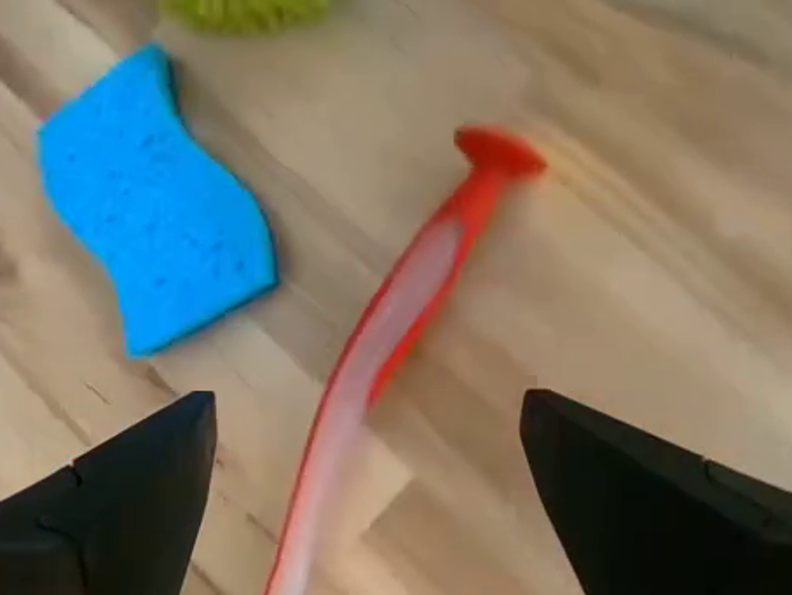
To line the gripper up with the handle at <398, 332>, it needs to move 0.5 inches to the right.
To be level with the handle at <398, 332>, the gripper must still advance 2.5 inches.
